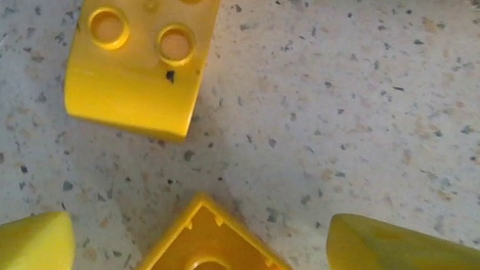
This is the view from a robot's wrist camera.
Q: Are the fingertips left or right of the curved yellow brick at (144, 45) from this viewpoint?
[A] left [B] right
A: B
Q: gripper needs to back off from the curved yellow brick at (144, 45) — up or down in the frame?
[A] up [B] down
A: B
